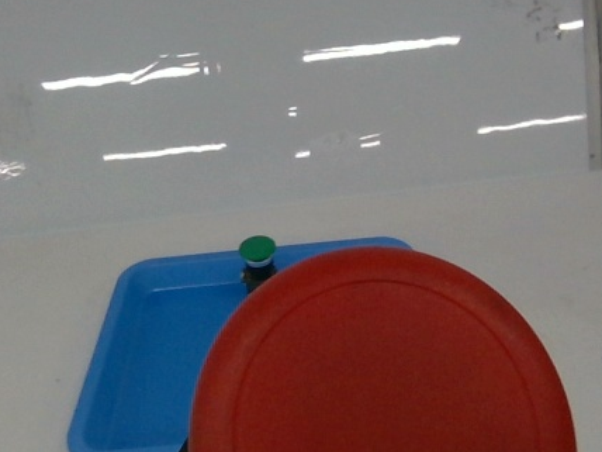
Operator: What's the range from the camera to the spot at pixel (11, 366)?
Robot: About 55.8 cm from the camera.
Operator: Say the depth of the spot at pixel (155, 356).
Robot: Depth: 54.8 cm.
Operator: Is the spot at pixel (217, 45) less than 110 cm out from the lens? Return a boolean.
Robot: True
